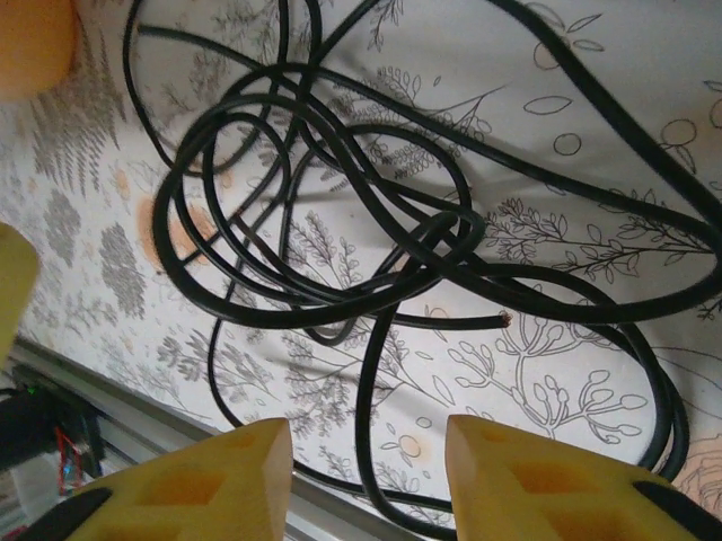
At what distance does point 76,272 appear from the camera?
0.33 metres

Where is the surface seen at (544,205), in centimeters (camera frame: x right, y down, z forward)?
(4.8, -1.7, 11.6)

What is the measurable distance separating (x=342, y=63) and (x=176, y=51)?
0.10 meters

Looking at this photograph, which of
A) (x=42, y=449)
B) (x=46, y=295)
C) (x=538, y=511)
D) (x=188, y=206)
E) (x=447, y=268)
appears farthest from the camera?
(x=42, y=449)

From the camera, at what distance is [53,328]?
39.1 centimetres

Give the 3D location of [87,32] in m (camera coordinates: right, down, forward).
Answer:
(-0.153, -0.132, 0.240)

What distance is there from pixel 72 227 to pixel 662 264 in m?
0.35

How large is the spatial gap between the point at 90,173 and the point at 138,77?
90 millimetres

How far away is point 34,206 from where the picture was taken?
1.155ft

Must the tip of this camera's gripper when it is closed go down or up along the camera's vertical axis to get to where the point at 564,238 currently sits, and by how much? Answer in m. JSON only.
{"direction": "up", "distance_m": 0.044}

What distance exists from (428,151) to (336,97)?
4.1cm

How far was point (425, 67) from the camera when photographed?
128 millimetres

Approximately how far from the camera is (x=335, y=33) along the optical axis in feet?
0.46

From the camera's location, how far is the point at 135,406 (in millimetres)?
325

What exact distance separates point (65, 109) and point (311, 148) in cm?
21.8

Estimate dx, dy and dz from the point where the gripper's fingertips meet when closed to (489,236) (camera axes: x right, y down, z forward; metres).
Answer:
(0.035, -0.046, 0.035)

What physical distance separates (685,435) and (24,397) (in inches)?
20.25

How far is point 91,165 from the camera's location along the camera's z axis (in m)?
0.27

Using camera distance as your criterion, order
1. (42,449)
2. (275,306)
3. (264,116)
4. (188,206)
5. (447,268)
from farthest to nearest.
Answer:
1. (42,449)
2. (188,206)
3. (275,306)
4. (264,116)
5. (447,268)

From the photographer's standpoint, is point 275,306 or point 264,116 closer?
point 264,116

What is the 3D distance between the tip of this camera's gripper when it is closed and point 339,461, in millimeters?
110

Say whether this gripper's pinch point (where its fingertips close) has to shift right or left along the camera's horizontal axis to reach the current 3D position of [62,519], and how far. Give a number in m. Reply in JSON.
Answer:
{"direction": "left", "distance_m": 0.041}

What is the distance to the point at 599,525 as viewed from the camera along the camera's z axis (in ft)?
0.19

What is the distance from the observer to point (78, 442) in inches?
15.56

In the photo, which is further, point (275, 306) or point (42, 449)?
point (42, 449)

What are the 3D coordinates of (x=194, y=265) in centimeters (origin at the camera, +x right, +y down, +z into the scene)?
(-8.7, -0.2, 22.6)

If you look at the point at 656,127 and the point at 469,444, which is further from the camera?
the point at 656,127
